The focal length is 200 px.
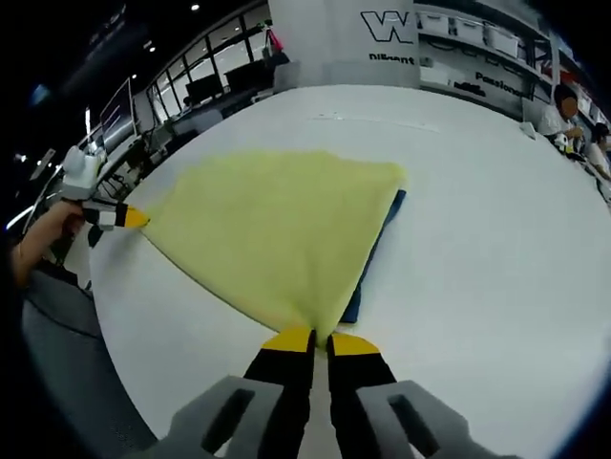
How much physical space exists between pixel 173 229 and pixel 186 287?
0.110 meters

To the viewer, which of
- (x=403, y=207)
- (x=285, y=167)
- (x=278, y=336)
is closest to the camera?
(x=278, y=336)

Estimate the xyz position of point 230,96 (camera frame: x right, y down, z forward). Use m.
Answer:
(-1.008, -1.659, 1.729)

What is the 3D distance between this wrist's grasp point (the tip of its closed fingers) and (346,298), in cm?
1.8

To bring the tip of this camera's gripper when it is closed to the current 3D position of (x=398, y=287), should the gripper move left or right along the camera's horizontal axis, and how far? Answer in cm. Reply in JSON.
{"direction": "right", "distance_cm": 4.6}

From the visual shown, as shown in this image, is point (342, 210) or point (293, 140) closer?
point (342, 210)

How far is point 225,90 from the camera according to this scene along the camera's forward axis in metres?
2.704

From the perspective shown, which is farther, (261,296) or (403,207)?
(403,207)

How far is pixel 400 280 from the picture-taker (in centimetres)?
13.5

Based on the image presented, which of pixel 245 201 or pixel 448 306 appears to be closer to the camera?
pixel 448 306

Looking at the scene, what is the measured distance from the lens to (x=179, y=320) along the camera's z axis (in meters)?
0.136

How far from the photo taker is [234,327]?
129mm

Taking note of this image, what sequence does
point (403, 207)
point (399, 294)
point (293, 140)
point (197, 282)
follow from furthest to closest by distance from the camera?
1. point (293, 140)
2. point (403, 207)
3. point (197, 282)
4. point (399, 294)

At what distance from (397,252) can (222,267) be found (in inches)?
5.88

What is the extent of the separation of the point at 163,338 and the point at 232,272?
9.7cm

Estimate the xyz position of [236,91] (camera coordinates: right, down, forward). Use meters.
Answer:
(-1.071, -1.950, 1.956)

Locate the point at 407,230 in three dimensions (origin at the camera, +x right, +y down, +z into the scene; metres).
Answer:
(0.078, -0.007, 0.162)

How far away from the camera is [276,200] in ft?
0.690

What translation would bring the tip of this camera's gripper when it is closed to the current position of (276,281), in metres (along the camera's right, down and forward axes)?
(-0.042, -0.024, 0.020)

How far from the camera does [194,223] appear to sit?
0.707 ft

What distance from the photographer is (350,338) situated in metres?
0.096

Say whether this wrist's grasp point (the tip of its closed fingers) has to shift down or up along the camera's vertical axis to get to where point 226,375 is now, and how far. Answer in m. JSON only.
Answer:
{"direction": "down", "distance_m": 0.038}

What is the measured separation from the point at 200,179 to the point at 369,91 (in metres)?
0.687

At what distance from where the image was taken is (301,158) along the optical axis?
263 millimetres

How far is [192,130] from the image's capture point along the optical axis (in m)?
1.842

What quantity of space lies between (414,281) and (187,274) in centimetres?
20.4

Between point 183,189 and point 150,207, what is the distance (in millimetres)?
98
